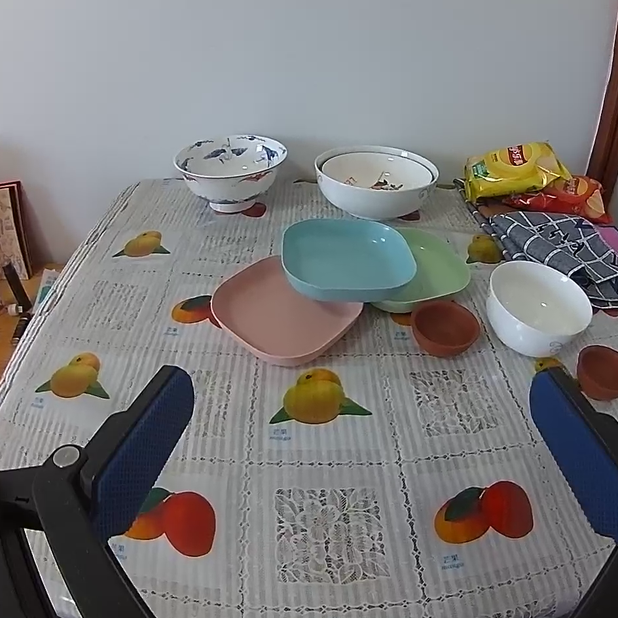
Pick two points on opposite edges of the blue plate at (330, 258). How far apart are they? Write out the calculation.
True span ≈ 14.6 cm
Edges: (281, 258), (415, 262)
Span in the image = sqrt((415 - 281)^2 + (262 - 258)^2) = 134 px
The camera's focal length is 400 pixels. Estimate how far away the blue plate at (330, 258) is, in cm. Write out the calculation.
Depth = focal length * true span / span in the image = 400 * 14.6 / 134 = 43.6 cm
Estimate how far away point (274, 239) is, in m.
0.553
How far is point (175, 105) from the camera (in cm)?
63.3
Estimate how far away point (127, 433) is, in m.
0.072
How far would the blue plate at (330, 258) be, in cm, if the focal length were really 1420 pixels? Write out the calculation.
Depth = focal length * true span / span in the image = 1420 * 14.6 / 134 = 154.7 cm
